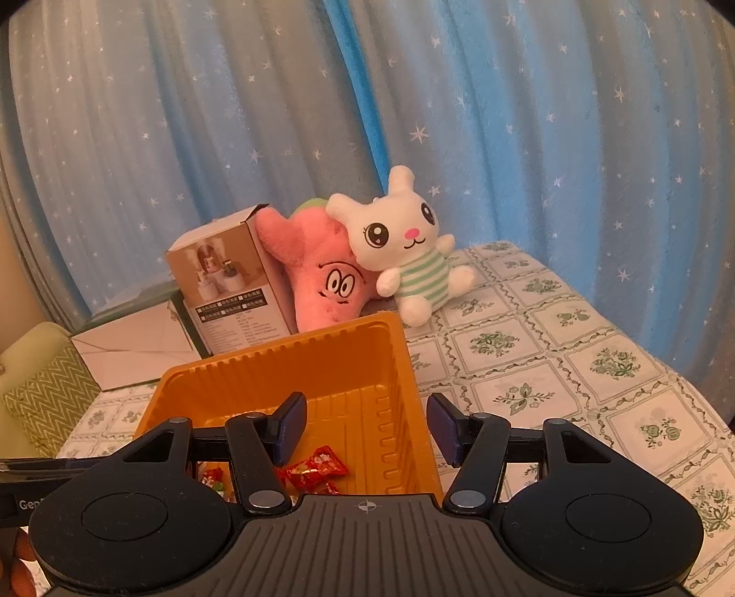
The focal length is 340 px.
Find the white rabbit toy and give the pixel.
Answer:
(404, 248)

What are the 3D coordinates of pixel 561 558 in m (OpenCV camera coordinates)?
(0.031, 0.038, 0.037)

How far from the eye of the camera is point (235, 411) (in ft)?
1.162

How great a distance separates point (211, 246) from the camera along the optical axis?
406mm

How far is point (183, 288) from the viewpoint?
0.432 metres

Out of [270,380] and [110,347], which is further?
[110,347]

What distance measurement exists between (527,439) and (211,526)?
0.079 metres

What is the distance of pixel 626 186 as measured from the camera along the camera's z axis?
48.5 centimetres

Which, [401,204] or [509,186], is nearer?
[401,204]

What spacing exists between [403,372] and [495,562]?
0.214 m

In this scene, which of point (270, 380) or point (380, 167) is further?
point (380, 167)

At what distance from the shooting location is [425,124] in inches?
19.60

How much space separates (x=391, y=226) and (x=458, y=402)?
208 mm

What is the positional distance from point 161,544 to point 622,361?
36.0 centimetres

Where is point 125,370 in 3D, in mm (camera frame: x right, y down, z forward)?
(-406, 90, 470)

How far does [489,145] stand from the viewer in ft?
1.749

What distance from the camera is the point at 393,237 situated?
38.6cm

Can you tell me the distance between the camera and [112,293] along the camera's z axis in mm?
961
